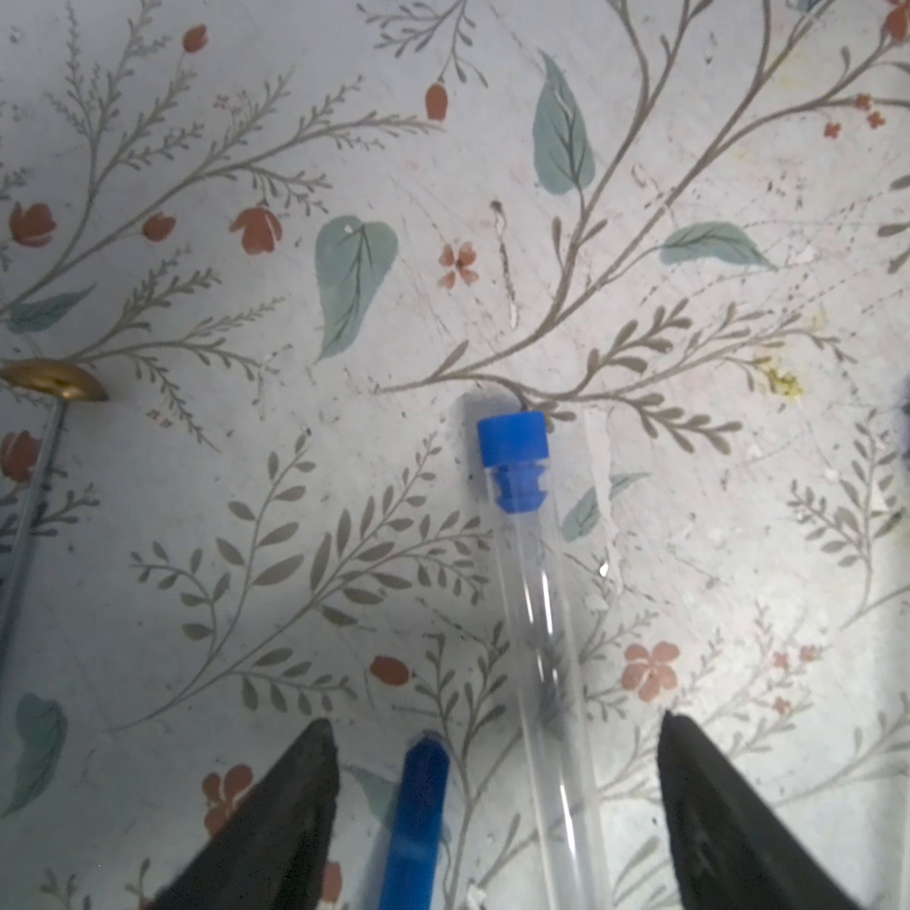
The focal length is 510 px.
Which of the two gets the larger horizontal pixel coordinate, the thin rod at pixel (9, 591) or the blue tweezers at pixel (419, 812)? The blue tweezers
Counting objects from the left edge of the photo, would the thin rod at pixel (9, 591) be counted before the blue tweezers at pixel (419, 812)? Yes
